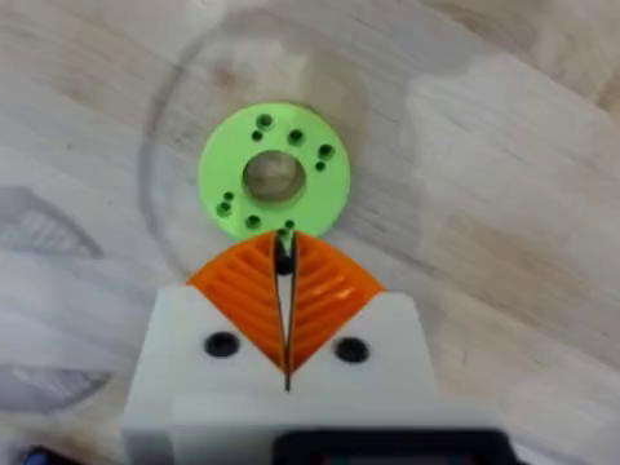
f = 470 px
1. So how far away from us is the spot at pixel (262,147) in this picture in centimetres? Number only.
26.6
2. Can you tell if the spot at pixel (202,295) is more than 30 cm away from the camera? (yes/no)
no
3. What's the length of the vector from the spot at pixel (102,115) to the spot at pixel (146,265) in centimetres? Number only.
10.0
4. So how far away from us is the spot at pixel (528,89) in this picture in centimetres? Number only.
28.5
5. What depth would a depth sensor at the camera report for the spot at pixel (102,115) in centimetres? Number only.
27.2
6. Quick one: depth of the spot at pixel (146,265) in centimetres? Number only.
30.9
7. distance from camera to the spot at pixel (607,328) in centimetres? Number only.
35.1
